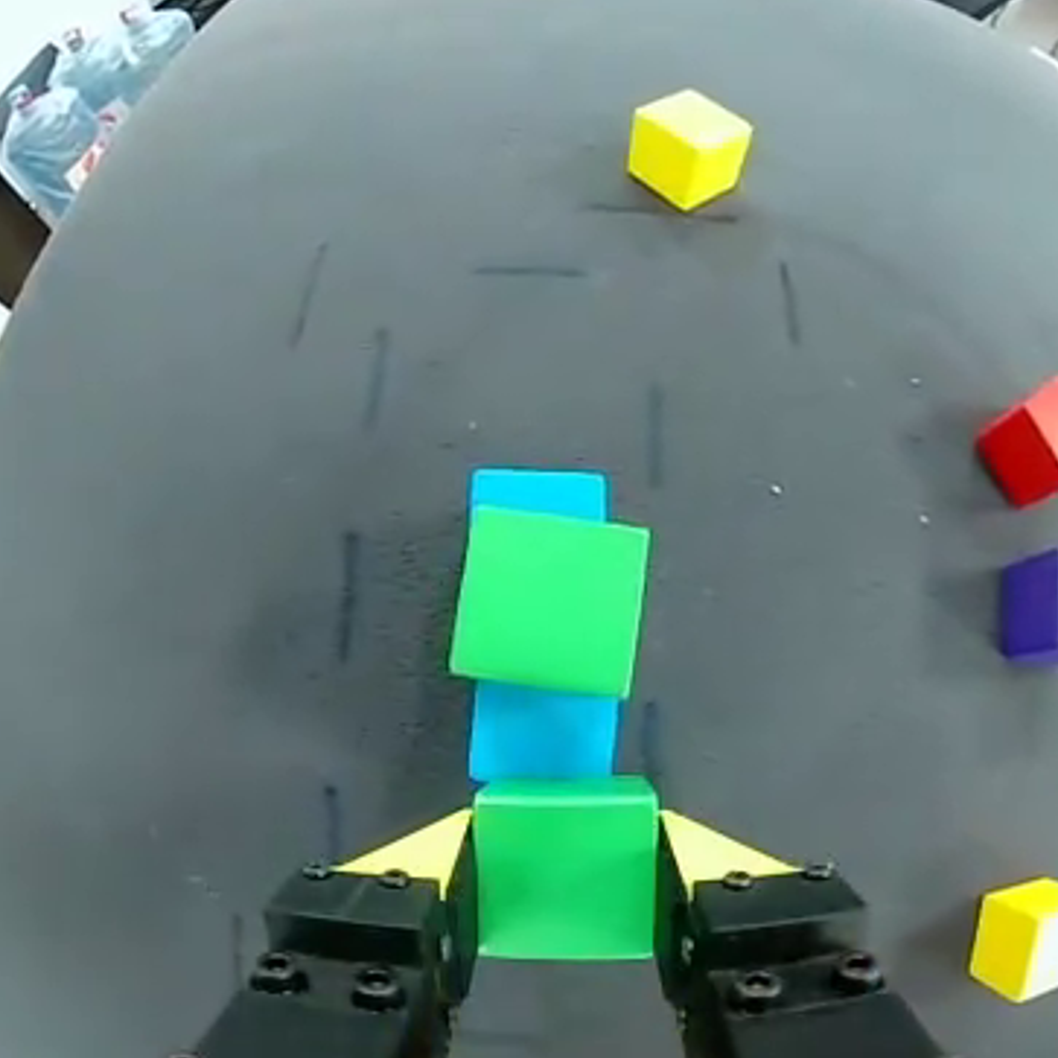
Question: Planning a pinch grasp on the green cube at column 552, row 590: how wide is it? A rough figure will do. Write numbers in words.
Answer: one inch

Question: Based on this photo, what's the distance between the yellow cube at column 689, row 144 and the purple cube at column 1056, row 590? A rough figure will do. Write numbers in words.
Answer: seven inches

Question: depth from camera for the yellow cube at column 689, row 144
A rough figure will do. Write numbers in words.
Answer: six inches

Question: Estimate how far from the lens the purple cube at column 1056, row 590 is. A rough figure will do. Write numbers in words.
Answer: five inches

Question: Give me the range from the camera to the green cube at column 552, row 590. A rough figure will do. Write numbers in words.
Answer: four inches

